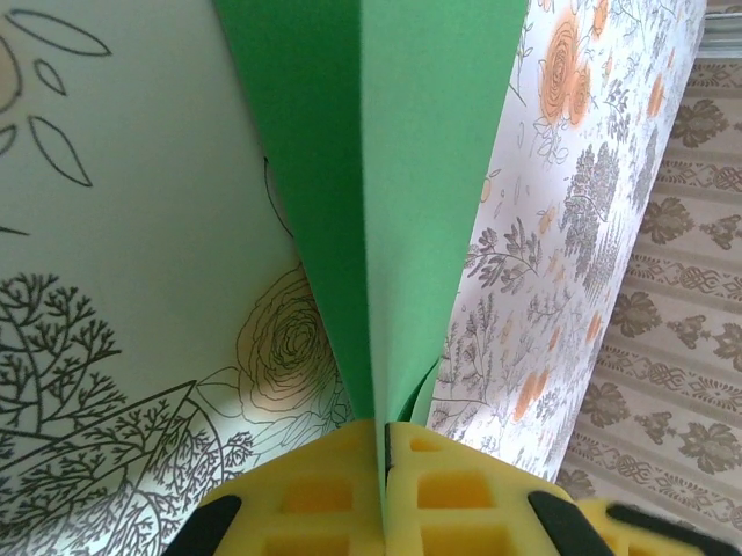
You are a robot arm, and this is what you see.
Figure out the distance from the fingertips to the bright green paper sheet @ x=377, y=95. -> 6.9 centimetres.
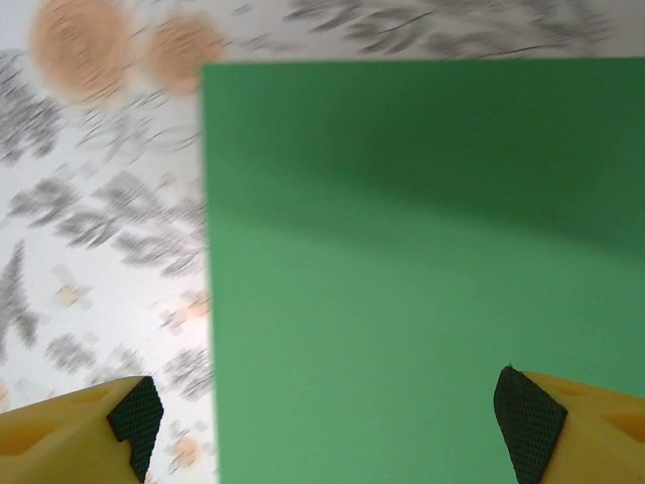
Figure out the distance from the fingertips to the green sheet @ x=428, y=224. -> 7.9 centimetres.
